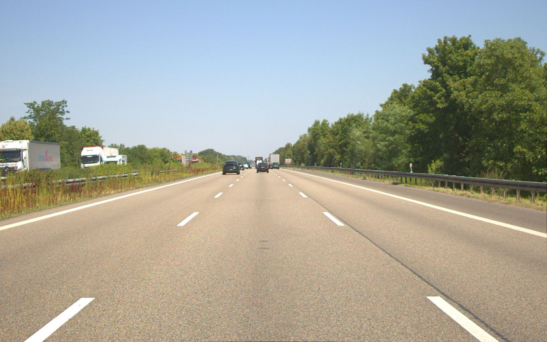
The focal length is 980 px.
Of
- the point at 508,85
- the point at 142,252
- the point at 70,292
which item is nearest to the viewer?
the point at 70,292

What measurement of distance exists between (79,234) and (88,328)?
11225 millimetres

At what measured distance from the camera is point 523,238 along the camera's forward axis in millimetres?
19282

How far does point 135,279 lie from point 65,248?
469 centimetres

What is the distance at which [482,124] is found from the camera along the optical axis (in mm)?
58762

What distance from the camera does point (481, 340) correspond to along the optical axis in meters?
8.24

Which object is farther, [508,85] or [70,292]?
[508,85]

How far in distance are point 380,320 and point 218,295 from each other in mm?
2472

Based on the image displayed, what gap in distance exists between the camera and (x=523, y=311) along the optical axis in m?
10.0

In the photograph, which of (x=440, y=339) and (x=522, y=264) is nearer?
(x=440, y=339)

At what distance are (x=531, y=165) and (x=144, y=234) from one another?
29995 mm

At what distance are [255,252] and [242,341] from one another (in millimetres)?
7833

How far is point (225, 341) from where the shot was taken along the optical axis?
26.9ft

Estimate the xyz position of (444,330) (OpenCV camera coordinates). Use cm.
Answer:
(156, 145, 876)

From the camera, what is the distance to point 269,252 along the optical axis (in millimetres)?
16126

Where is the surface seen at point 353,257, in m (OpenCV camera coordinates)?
(1.29, 1.40, 15.33)

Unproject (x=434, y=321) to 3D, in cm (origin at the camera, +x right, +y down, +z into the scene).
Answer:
(154, 145, 927)

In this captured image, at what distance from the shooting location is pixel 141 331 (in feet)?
28.5

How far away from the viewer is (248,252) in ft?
52.8

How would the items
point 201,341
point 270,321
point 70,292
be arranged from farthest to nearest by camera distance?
1. point 70,292
2. point 270,321
3. point 201,341

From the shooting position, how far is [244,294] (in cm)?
1105

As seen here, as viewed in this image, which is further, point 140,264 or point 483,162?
point 483,162

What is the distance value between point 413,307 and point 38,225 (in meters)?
14.6
